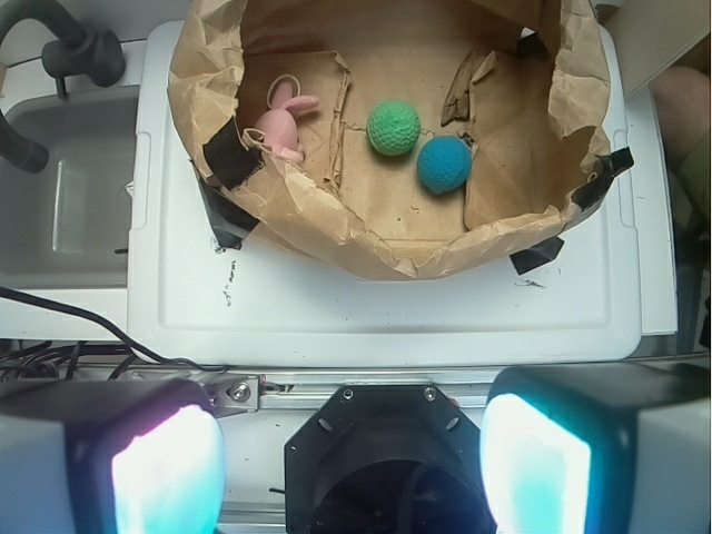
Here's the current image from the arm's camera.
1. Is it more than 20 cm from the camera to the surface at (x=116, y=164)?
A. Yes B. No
A. Yes
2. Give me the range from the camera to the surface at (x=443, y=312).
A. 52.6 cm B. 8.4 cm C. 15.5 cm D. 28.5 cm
D. 28.5 cm
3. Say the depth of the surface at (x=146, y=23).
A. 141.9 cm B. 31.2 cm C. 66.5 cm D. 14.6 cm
B. 31.2 cm
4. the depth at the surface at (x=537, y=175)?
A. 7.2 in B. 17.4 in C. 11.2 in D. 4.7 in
C. 11.2 in
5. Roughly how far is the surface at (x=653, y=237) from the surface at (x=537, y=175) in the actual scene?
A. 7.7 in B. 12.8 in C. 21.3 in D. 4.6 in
D. 4.6 in
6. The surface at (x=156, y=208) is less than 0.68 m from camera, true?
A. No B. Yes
B. Yes
